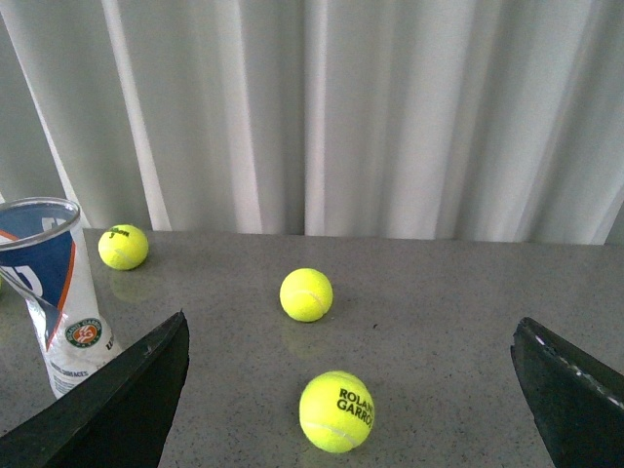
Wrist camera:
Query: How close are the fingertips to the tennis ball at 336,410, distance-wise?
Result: 26.3 cm
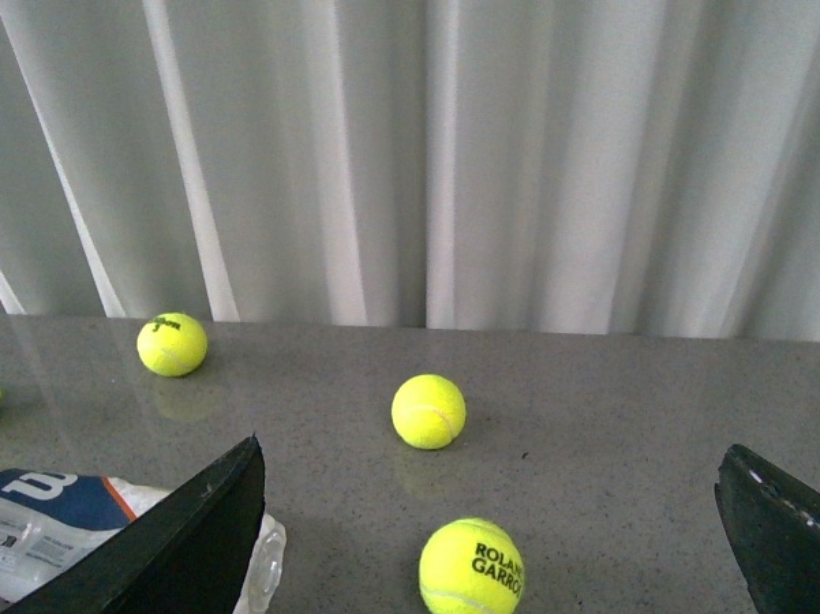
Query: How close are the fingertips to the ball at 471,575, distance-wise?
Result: 26.3 cm
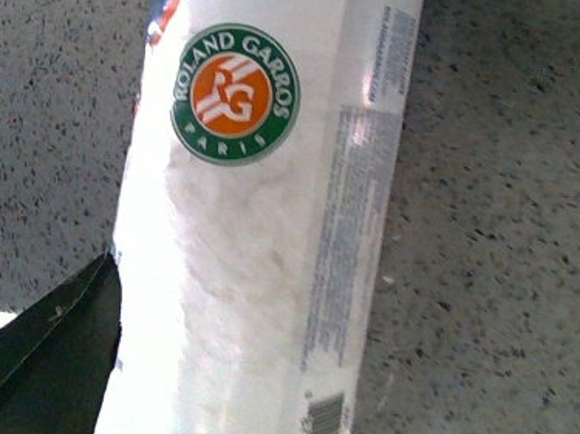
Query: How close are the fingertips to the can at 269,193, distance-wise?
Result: 3.9 cm
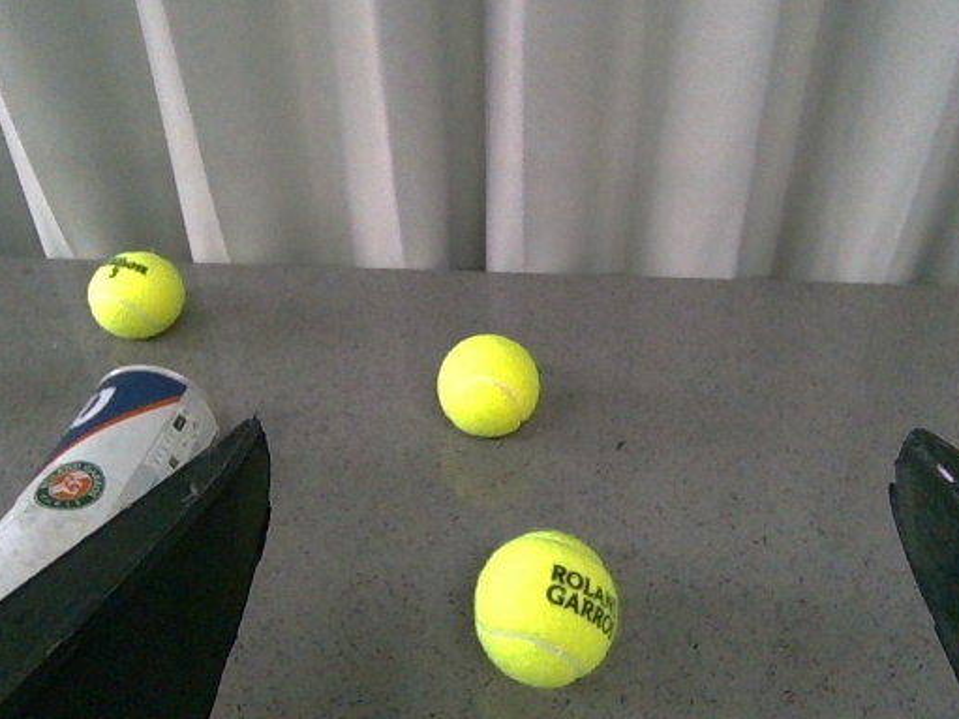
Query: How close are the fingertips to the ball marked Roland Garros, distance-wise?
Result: 26.4 cm
